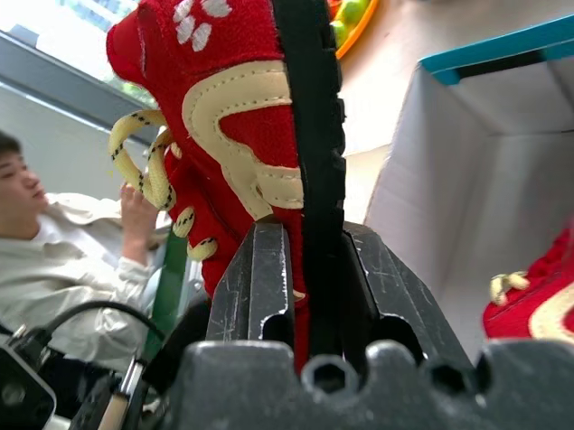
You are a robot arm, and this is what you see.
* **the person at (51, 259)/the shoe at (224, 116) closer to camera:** shoe
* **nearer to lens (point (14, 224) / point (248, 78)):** point (248, 78)
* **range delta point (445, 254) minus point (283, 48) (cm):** 16.2
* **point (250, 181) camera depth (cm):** 8.9
